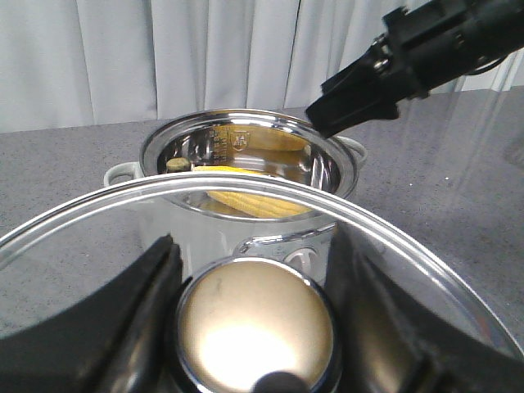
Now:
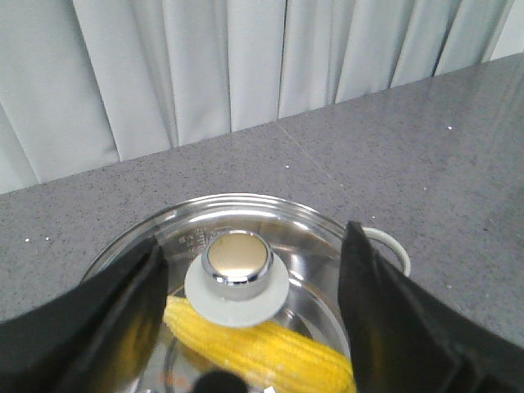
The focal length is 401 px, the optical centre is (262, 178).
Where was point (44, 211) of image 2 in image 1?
[99, 141]
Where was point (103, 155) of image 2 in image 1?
[146, 111]
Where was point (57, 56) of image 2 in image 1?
[130, 25]
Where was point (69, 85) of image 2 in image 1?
[133, 48]
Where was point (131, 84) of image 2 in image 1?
[177, 56]
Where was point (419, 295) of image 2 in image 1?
on the gripper
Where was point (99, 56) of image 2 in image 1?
[159, 29]
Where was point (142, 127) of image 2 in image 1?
[178, 93]
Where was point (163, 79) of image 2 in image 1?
[200, 57]
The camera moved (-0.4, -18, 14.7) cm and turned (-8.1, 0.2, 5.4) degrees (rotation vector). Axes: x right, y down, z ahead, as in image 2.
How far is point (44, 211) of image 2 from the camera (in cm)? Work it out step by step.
Same point in image 1: (99, 141)
Lens distortion: small
With the camera's turn undone = (99, 141) rotated by (8.1, -0.2, -5.4) degrees = (88, 99)
Shift in y = 99 − 211 = -112 px
Pixels from centre = 99 − 178 = -79 px
Depth = (focal length × move down − pixels from centre × move ahead) / shift = (401 × (-18) − (-79) × 14.7) / (-112) = (-7218 − (-1161.3)) / (-112) = -6056.7 / (-112) = 54.1 cm
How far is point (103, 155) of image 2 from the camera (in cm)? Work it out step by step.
Same point in image 1: (146, 111)
Lens distortion: small
With the camera's turn undone = (146, 111) rotated by (8.1, -0.2, -5.4) degrees = (132, 63)
Shift in y = 63 − 155 = -92 px
Pixels from centre = 63 − 178 = -115 px
Depth = (focal length × move down − pixels from centre × move ahead) / shift = (401 × (-18) − (-115) × 14.7) / (-92) = (-7218 − (-1690.5)) / (-92) = -5527.5 / (-92) = 60.1 cm
